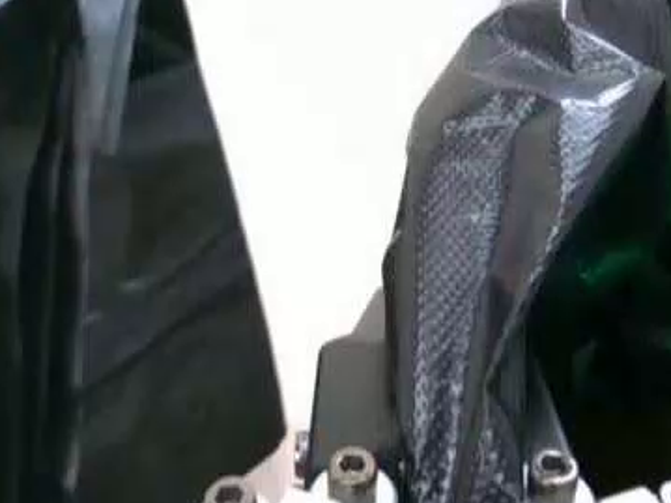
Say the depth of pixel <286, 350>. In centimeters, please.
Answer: 57.9
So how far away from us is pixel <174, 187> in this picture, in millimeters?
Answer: 436
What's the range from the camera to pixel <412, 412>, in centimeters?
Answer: 9.3
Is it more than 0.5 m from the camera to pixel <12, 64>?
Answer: No.
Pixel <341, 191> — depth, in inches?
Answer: 26.1
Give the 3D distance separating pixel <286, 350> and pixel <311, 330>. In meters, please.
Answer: 0.035
